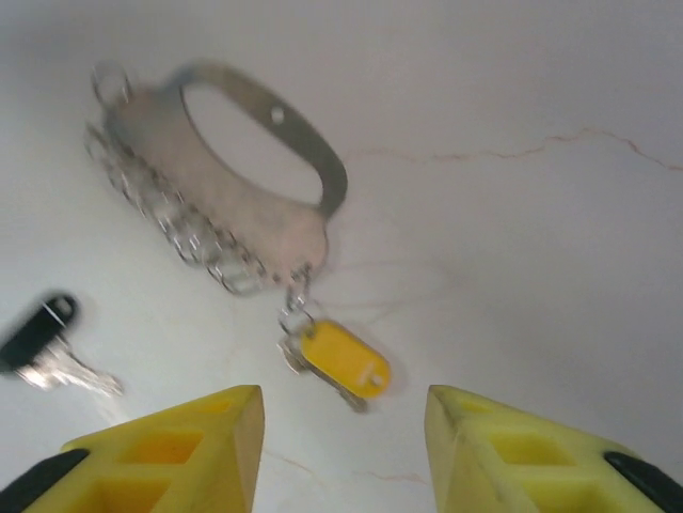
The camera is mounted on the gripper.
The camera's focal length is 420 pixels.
Input: how far ahead of the gripper tips is the black-headed key along its axis
Output: about 9.6cm
Input: How far do the fingertips need to slide left or right to match up with the black-headed key?
Output: 15.6cm to the left
